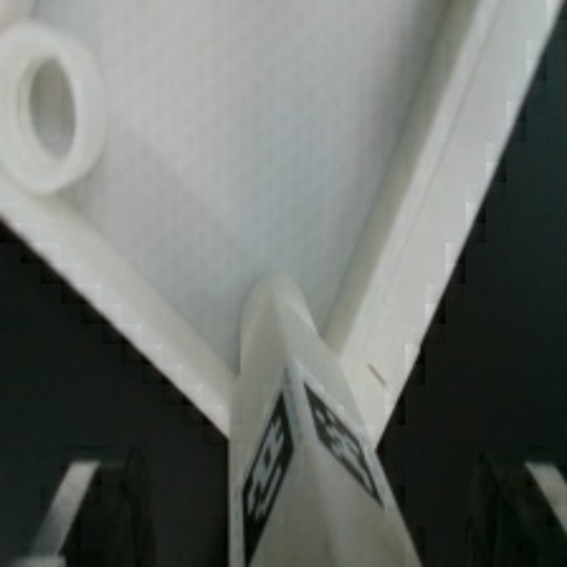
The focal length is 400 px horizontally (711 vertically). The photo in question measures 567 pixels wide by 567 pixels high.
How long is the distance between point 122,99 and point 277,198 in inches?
2.68

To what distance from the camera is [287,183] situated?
0.180 m

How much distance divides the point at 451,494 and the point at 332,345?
9.3cm

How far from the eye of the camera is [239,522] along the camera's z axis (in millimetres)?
108

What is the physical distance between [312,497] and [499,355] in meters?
0.164

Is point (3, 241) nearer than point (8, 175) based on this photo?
No

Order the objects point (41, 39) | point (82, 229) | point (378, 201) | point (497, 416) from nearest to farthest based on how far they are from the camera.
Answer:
point (41, 39) < point (82, 229) < point (378, 201) < point (497, 416)

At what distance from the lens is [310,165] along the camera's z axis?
18.0 cm

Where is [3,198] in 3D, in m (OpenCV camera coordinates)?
(-0.098, -0.016, 0.138)

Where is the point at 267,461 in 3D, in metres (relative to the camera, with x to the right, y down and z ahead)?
(-0.005, 0.027, 0.105)

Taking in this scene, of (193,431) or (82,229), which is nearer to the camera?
(82,229)

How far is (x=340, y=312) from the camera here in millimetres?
181

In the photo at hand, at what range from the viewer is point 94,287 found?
0.147 meters

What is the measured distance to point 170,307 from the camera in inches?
7.02

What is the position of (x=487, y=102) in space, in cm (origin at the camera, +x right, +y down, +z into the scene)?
(7.9, -3.9, 15.9)

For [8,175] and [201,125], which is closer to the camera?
[8,175]

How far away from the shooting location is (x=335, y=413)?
0.109 meters

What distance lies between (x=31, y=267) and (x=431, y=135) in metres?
0.169

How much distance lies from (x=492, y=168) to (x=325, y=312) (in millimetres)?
78

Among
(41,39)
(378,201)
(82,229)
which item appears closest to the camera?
(41,39)

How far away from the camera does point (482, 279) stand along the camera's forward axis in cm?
20.1

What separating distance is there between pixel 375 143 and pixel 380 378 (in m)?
0.060

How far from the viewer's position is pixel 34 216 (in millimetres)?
142
